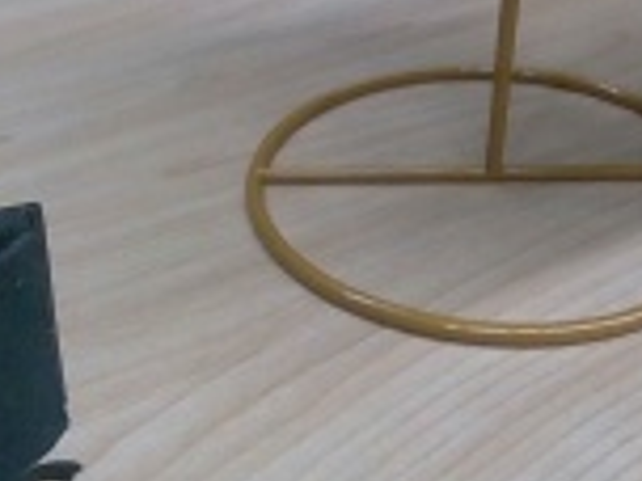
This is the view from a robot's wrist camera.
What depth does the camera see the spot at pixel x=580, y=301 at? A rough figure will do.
25 cm.
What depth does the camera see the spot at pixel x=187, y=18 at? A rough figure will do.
42 cm.
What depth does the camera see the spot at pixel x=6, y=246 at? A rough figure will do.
8 cm.
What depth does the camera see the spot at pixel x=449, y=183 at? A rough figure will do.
30 cm.
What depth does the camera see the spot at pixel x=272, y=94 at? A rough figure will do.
35 cm.
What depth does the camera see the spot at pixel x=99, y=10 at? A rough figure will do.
43 cm.
